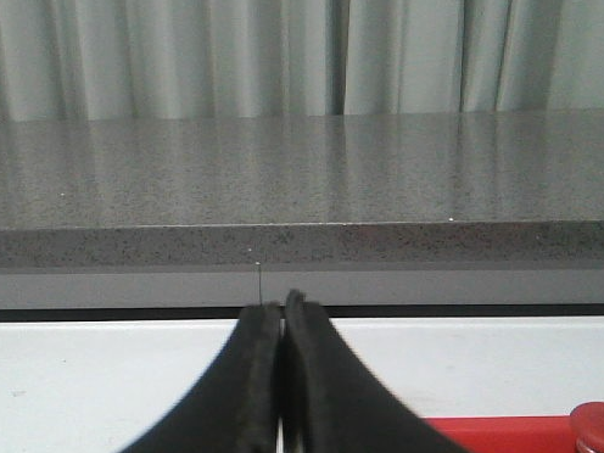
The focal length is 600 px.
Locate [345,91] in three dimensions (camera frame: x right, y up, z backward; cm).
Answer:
(7.9, 24.5, -108.4)

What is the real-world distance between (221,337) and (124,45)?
2.361 ft

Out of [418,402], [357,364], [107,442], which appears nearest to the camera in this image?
[357,364]

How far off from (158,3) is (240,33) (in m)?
0.15

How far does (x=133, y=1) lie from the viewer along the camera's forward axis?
1.04 meters

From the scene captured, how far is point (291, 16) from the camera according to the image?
1.03 metres

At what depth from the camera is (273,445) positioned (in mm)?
82

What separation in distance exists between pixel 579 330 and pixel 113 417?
406 millimetres

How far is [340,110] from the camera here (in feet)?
3.65

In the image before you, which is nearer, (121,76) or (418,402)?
(418,402)

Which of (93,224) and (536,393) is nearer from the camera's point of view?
(536,393)

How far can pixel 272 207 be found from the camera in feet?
1.98

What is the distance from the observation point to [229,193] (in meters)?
0.66

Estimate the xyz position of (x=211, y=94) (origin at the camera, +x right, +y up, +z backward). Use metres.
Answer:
(-0.170, 0.247, -1.103)

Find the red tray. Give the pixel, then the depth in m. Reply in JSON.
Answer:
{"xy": [499, 438], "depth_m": 0.381}

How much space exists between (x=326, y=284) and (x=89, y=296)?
23.4 cm

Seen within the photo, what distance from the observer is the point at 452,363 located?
510mm

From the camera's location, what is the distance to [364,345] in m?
0.54
